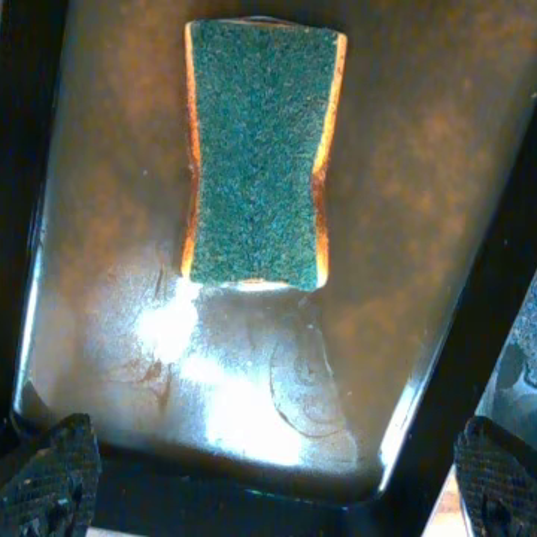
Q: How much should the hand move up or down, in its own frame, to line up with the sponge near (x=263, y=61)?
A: Up: 6.4 cm.
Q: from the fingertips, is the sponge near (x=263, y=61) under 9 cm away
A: No.
